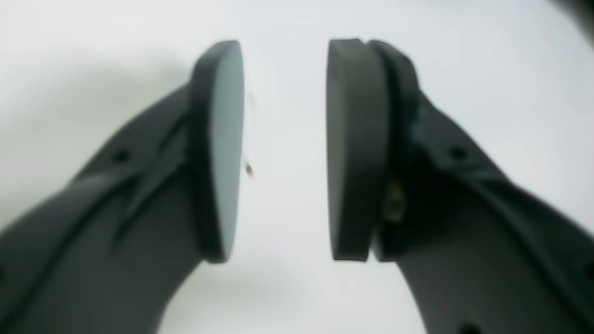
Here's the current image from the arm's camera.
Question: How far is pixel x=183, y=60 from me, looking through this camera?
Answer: 19.6 centimetres.

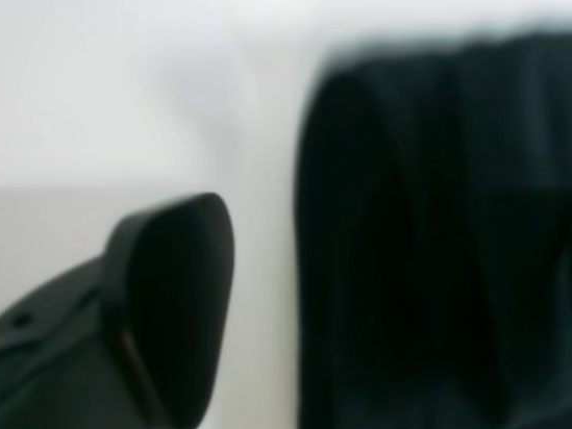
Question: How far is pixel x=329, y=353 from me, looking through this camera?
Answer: 14.5 centimetres.

